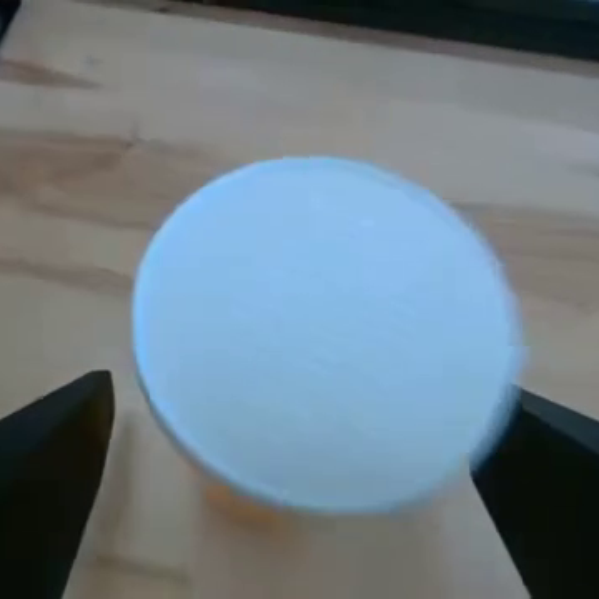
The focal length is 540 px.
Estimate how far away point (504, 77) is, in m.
0.19
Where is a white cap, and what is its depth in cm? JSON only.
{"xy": [326, 340], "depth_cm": 6.4}
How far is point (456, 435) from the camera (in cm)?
6.1
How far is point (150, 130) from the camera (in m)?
0.17
